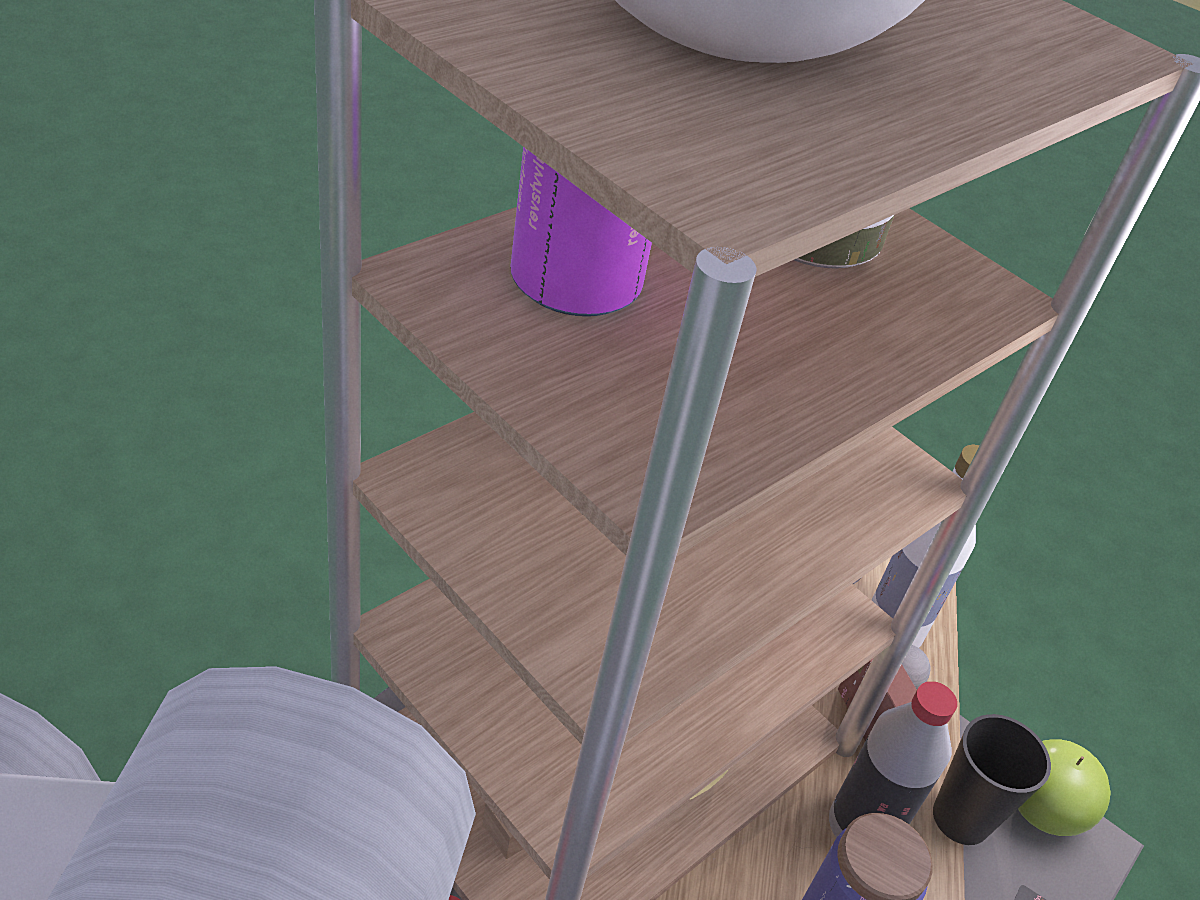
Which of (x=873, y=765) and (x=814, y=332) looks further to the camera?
(x=873, y=765)

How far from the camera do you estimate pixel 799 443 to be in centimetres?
59.1

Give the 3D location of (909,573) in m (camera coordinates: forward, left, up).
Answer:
(1.061, -0.276, -0.110)

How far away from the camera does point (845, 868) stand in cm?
79.9

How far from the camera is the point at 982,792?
36.50 inches

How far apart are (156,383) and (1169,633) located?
1.994 metres

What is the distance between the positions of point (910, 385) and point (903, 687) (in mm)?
450

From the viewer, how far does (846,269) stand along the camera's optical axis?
2.328 feet

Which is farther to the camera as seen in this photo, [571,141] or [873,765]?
[873,765]

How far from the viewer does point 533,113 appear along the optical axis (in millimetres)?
474

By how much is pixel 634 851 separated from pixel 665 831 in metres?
0.032

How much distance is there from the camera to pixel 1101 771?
0.980 meters

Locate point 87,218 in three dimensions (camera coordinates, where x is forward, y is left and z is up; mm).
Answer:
(2681, 1153, 521)

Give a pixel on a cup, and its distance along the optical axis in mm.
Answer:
(1004, 762), 982 mm

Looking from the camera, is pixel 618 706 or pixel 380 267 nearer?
pixel 618 706

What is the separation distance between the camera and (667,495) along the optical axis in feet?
1.578

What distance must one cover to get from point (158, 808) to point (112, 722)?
5.381 feet

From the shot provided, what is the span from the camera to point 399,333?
0.621m
